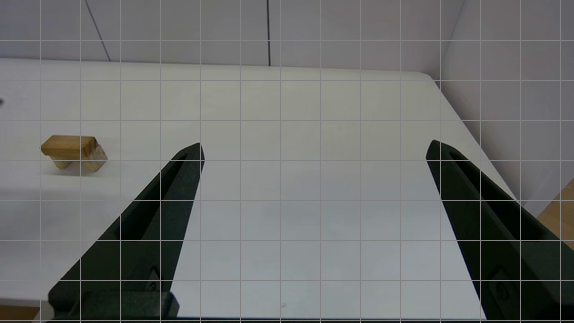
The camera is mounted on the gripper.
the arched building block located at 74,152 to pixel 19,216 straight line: 10.2 centimetres
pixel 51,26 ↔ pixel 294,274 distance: 75.2 centimetres
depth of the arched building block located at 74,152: 37.9 centimetres
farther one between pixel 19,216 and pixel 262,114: pixel 262,114
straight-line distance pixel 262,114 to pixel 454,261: 36.6 centimetres
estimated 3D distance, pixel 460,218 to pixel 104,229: 34.9 centimetres
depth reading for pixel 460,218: 9.6 centimetres
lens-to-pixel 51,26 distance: 62.6 centimetres
